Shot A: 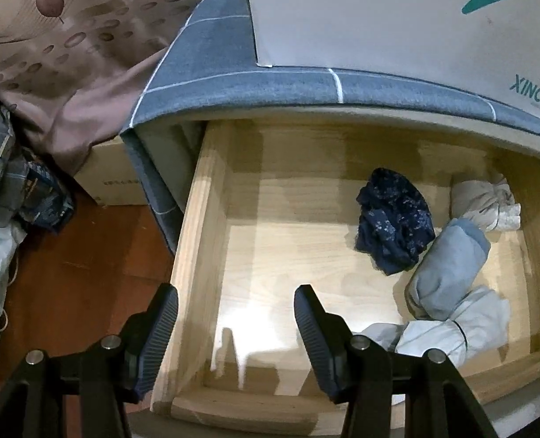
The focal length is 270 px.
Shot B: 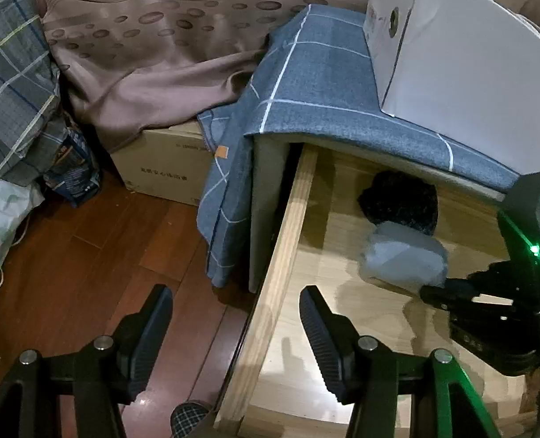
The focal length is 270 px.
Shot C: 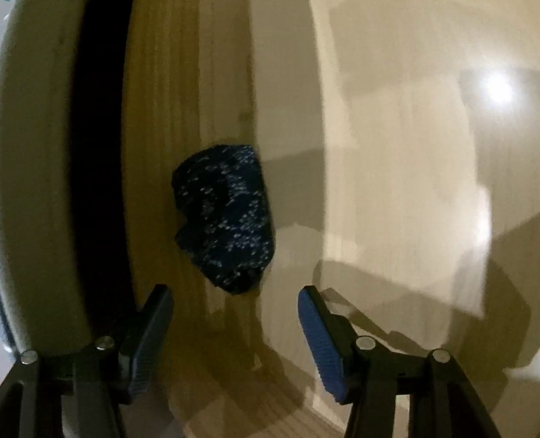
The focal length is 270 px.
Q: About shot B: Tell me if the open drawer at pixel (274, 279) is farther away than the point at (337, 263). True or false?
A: False.
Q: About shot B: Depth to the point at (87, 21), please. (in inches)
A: 14.3 inches.
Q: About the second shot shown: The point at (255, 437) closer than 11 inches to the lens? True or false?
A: True.
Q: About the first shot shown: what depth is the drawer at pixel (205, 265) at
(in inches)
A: 7.8 inches.
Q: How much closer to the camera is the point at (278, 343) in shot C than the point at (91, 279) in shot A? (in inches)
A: 16.3 inches.
